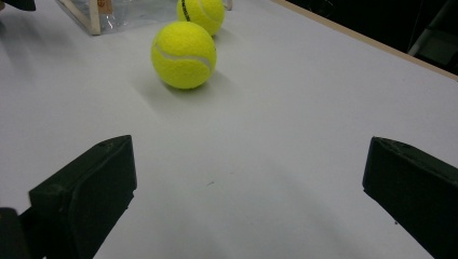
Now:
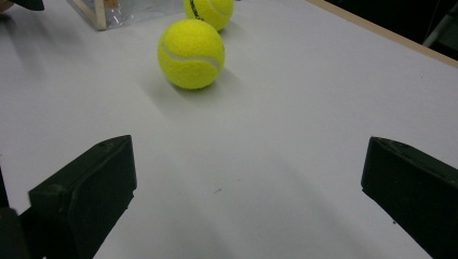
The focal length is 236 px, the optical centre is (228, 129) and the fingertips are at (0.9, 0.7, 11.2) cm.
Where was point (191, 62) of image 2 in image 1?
[184, 61]
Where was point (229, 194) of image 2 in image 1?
[223, 193]
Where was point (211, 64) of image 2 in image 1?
[203, 63]
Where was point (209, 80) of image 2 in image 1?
[201, 79]
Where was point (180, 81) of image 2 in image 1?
[173, 80]
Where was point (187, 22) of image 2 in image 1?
[180, 23]
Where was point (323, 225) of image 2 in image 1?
[318, 223]
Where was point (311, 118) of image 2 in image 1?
[303, 118]
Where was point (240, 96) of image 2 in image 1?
[232, 96]
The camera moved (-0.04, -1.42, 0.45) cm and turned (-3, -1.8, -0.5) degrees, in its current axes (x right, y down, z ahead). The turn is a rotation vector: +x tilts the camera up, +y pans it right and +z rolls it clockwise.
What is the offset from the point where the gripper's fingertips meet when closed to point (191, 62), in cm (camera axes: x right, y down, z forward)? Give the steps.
In image 1: (184, 61)
Lens distortion: small
With the camera's turn undone = (184, 61) rotated by (3, 1.8, 0.5) degrees = (192, 47)
Parallax in y = 47 - 62 = -15 px
Pixels from centre = 47 - 129 = -82 px
Depth = (focal length * move down - pixels from centre * move ahead) / parallax = (236 * (-1.42) - (-82) * 0.45) / (-15) = (-335.12 - (-36.9)) / (-15) = -298.22 / (-15) = 19.9 cm
Right of the camera = (x - centre x) * depth / focal length = (191 - 228) * 19.9 / 236 = -3.1 cm
Down from the camera = (y - centre y) * depth / focal length = (62 - 129) * 19.9 / 236 = -5.6 cm
Offset = (right, down, depth) - fingertips = (-3.1, -5.6, 19.9) - (0.9, 0.7, 11.2) = (-4.0, -6.3, 8.7) cm
Between the fingers? no
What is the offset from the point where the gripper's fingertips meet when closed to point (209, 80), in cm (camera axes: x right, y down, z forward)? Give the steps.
In image 1: (201, 79)
Lens distortion: small
With the camera's turn undone = (201, 79) rotated by (3, 1.8, 0.5) degrees = (209, 66)
Parallax in y = 66 - 80 = -14 px
Pixels from centre = 66 - 129 = -63 px
Depth = (focal length * move down - pixels from centre * move ahead) / parallax = (236 * (-1.42) - (-63) * 0.45) / (-14) = (-335.12 - (-28.35)) / (-14) = -306.77 / (-14) = 21.9 cm
Right of the camera = (x - centre x) * depth / focal length = (209 - 228) * 21.9 / 236 = -1.8 cm
Down from the camera = (y - centre y) * depth / focal length = (80 - 129) * 21.9 / 236 = -4.5 cm
Offset = (right, down, depth) - fingertips = (-1.8, -4.5, 21.9) - (0.9, 0.7, 11.2) = (-2.7, -5.2, 10.7) cm
Between the fingers? no
